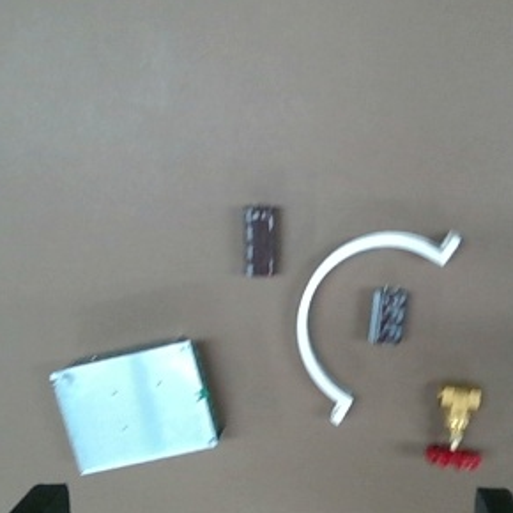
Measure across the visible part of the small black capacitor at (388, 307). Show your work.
True span ≈ 5.0 cm
Edge pixels: (385, 343), (391, 287)
Span in pixels = √((391 − 385)² + (343 − 287)²) = 56 px
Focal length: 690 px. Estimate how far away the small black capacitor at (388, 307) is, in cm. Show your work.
Distance = focal length × true span ÷ span in pixels = 690 × 5.0 ÷ 56 = 61.6 cm
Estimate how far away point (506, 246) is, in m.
0.617
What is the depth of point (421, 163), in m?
0.609
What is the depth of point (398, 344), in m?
0.630
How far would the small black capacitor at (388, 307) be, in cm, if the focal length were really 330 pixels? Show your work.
Distance = focal length × true span ÷ span in pixels = 330 × 5.0 ÷ 56 = 29.5 cm
